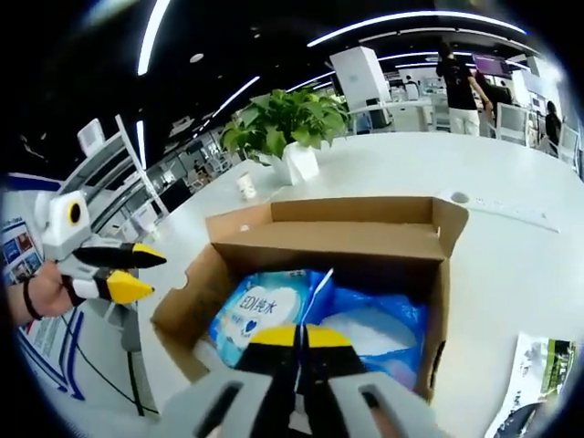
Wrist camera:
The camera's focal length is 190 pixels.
Q1. Depth to the spot at (272, 296), please. Measure in cm. Round it. Just the number.
A1. 17

Q2. Who's closer to the camera, the spot at (324, 337) or the spot at (336, 142)?
A2. spot at (324, 337)

Q3. distance camera the spot at (401, 93)
Measure in cm. Round it. Just the number.
A3. 341

Q4. What's the additional depth of the spot at (386, 215) compared with the spot at (411, 297)? Measure in cm. Round it. Just the number.
A4. 14

Q5. please estimate depth for the spot at (203, 271)
Measure in cm. Round it. Just the number.
A5. 25

